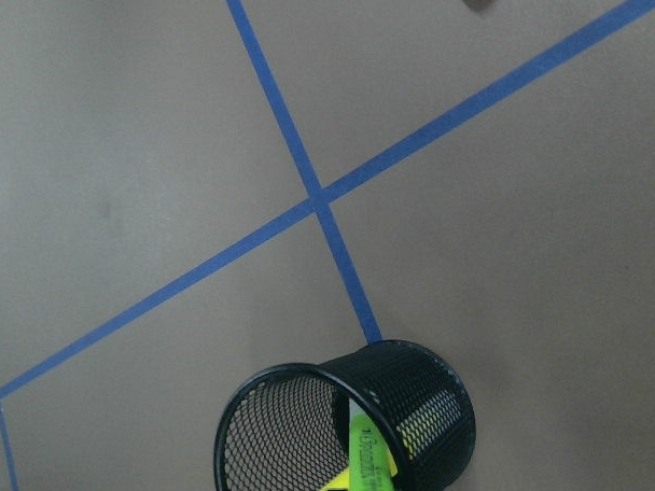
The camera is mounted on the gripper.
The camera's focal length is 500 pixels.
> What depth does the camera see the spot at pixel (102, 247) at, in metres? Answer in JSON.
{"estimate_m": 0.401}
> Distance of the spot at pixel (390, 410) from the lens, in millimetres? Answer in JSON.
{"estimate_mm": 177}
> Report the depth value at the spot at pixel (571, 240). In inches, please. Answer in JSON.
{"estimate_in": 9.0}
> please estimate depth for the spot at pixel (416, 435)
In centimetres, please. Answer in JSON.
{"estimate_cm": 17.9}
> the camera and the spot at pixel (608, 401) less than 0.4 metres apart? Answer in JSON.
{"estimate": true}
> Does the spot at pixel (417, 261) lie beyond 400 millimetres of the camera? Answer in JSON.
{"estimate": false}
